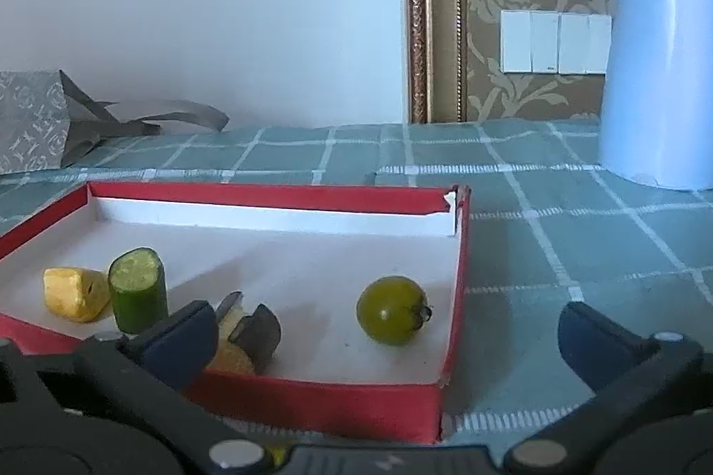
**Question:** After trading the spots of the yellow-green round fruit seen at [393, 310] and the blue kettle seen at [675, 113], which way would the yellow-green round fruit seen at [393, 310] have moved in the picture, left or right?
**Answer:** right

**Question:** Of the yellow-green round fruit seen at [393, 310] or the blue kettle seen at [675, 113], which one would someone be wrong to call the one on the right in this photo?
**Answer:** the yellow-green round fruit

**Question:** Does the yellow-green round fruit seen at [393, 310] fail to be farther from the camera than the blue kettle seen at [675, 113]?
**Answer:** yes

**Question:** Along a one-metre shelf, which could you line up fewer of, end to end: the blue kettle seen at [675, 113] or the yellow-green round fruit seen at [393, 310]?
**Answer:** the blue kettle

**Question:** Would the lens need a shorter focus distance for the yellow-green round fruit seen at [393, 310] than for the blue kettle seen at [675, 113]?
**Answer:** yes

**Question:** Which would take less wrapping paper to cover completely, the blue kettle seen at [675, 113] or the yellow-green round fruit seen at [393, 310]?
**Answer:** the yellow-green round fruit

